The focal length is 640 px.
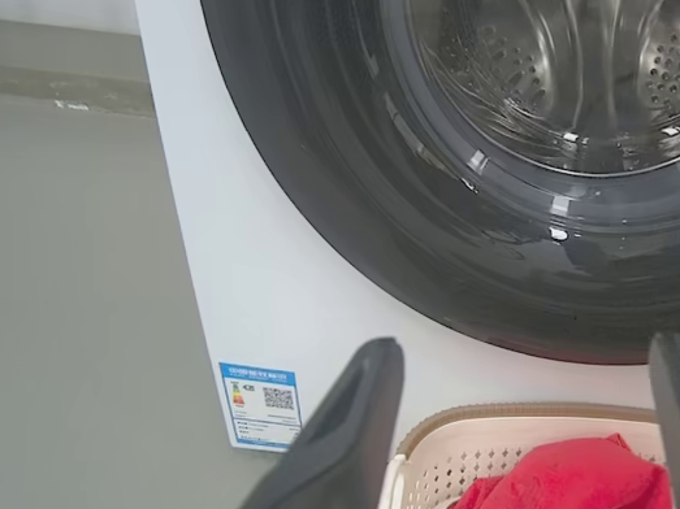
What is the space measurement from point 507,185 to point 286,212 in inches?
6.29

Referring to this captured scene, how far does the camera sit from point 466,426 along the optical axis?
517 mm

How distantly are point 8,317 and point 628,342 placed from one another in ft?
2.186

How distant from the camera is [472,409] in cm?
52.2

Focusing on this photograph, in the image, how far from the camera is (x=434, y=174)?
1.470ft

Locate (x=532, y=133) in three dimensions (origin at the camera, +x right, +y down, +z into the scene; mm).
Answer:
(137, -90, 444)

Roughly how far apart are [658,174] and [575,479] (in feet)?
0.805

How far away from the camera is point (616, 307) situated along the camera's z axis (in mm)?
434

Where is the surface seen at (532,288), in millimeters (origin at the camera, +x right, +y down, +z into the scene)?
(141, 25, 453)

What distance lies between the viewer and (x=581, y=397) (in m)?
0.529

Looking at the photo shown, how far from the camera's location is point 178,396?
2.313ft

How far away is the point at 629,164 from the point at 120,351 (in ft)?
1.870

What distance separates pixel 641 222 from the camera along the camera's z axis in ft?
1.428

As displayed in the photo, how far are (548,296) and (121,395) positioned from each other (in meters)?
0.459

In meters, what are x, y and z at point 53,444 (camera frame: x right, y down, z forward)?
(-0.256, 0.178, 0.661)

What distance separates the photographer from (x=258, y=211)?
1.596 ft

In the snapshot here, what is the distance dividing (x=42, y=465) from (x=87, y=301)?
0.732ft

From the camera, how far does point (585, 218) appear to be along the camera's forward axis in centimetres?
44.8
